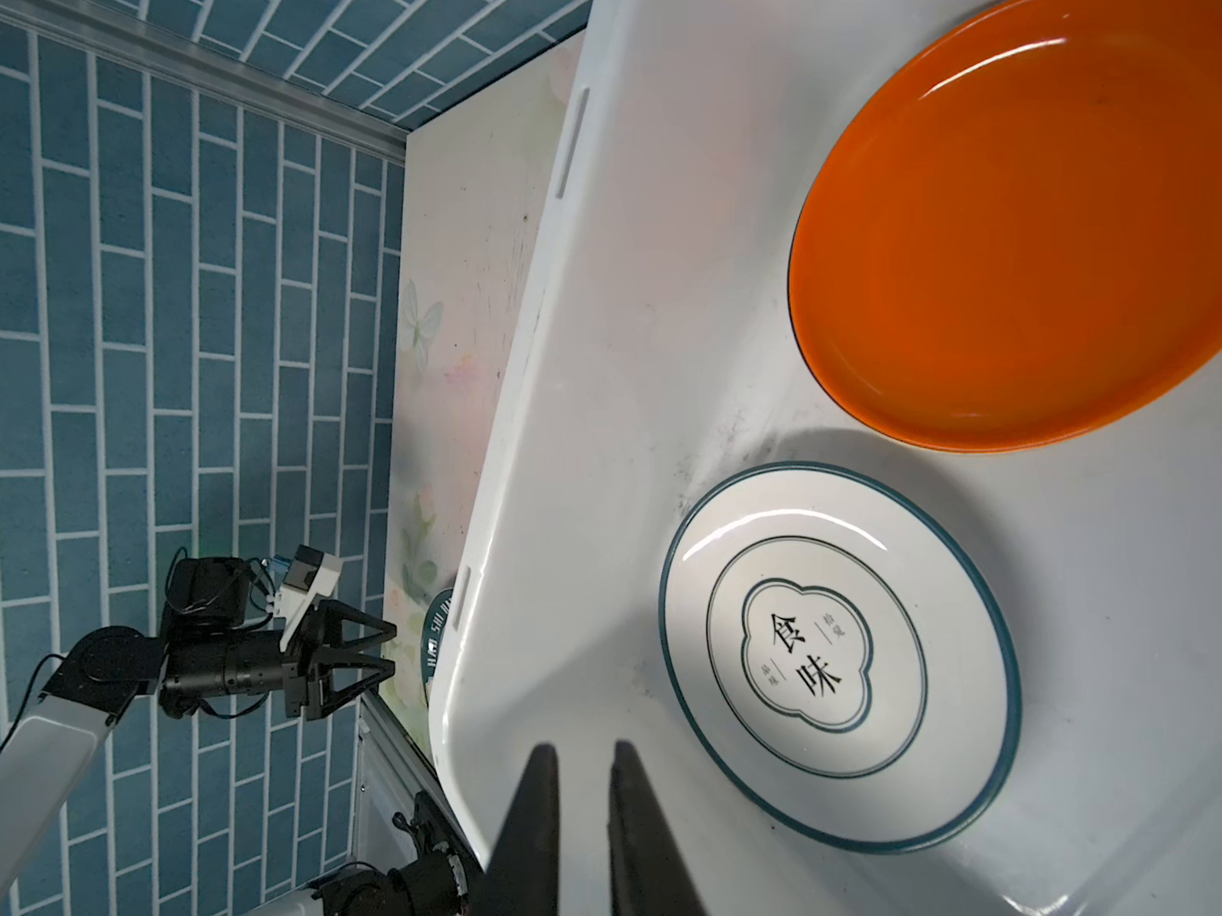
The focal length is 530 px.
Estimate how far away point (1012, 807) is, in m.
0.22
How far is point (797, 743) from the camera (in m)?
0.29
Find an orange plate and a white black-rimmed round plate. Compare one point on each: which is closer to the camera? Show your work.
Orange plate: pixel (1050, 227), depth ~ 19.3 cm
White black-rimmed round plate: pixel (836, 643), depth ~ 27.5 cm
Compare the depths: 19.3 < 27.5
Closer: orange plate
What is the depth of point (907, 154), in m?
0.23
